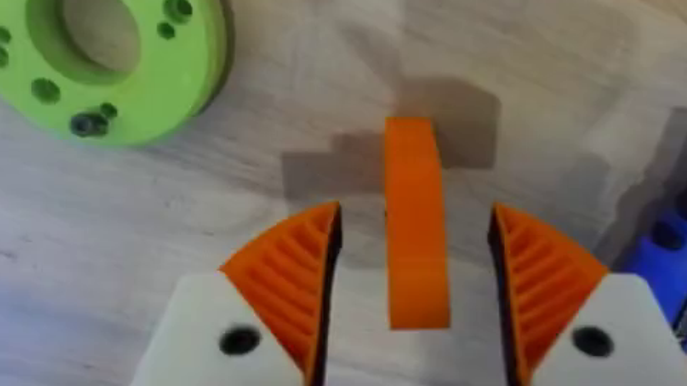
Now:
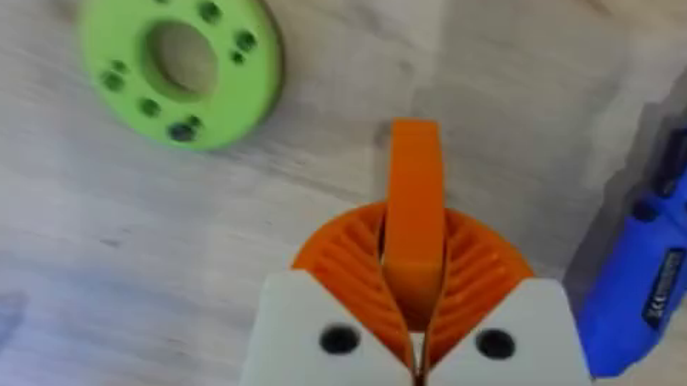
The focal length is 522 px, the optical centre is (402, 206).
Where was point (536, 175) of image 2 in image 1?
[538, 187]
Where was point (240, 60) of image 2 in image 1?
[170, 32]
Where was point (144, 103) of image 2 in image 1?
[40, 84]
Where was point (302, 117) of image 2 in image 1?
[254, 108]
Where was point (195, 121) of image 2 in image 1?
[110, 111]
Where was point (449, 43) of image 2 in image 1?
[443, 22]
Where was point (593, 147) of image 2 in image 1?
[607, 156]
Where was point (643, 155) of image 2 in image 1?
[664, 168]
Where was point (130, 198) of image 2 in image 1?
[32, 201]
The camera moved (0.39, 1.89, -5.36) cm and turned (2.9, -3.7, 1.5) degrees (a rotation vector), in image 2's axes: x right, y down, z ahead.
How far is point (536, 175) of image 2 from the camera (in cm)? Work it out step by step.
Match in image 1: (538, 187)
Lens distortion: small
Corrected for the turn = (538, 187) rotated by (-2.9, 3.7, -1.5) degrees = (574, 209)
Parallax in x = 574 − 536 = 38 px
Pixels from centre = 574 − 402 = 172 px
Depth = (focal length × move right − pixels from centre × move ahead) / parallax = (522 × 0.39 − 172 × (-5.36)) / 38 = (203.58 − (-921.92)) / 38 = 1125.5 / 38 = 29.6 cm
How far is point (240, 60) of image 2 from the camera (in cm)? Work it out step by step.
Match in image 1: (170, 32)
Lens distortion: small
Corrected for the turn = (170, 32) rotated by (-2.9, 3.7, -1.5) degrees = (208, 70)
Parallax in x = 208 − 240 = -32 px
Pixels from centre = 208 − 402 = -194 px
Depth = (focal length × move right − pixels from centre × move ahead) / parallax = (522 × 0.39 − (-194) × (-5.36)) / (-32) = (203.58 − 1039.84) / (-32) = -836.26 / (-32) = 26.1 cm
